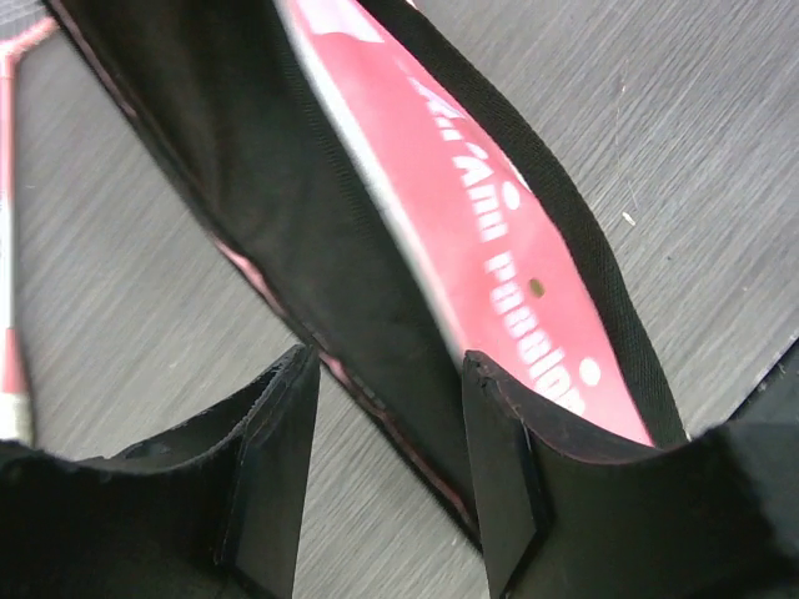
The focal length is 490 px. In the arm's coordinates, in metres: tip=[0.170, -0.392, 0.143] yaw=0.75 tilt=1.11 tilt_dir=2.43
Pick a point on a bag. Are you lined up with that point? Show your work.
Bag: pixel (445, 190)
Going straight down, the gripper lands at: (437, 381)
Error right in the image ≈ 0.010 m
Error up in the image ≈ 0.091 m
Image right, in the arm's axes = (cos(yaw), sin(yaw)) = (cos(0.75), sin(0.75)) = (0.732, 0.682)
Image up, in the arm's axes = (-sin(yaw), cos(yaw)) = (-0.682, 0.732)
Move = error right × image right + error up × image up = 0.010 × (0.732, 0.682) + 0.091 × (-0.682, 0.732) = (-0.055, 0.073) m
Target = tip + move = (0.170, -0.392) + (-0.055, 0.073) = (0.115, -0.319) m
Distance to move = √((-0.055)² + 0.073²) = 0.091 m
Lined up (within 0.02 m)? 0.091 ≥ 0.02, so no
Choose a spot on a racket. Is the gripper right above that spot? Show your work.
Racket: pixel (26, 24)
Going straight down, the gripper lands at: (437, 381)
Error right in the image ≈ -0.315 m
Error up in the image ≈ 0.280 m
Image right, in the arm's axes = (cos(yaw), sin(yaw)) = (cos(0.75), sin(0.75)) = (0.732, 0.682)
Image up, in the arm's axes = (-sin(yaw), cos(yaw)) = (-0.682, 0.732)
Move = error right × image right + error up × image up = -0.315 × (0.732, 0.682) + 0.280 × (-0.682, 0.732) = (-0.422, -0.010) m
Target = tip + move = (0.170, -0.392) + (-0.422, -0.010) = (-0.252, -0.402) m
Distance to move = √((-0.422)² + (-0.010)²) = 0.422 m
Lined up (within 0.02 m)? 0.422 ≥ 0.02, so no
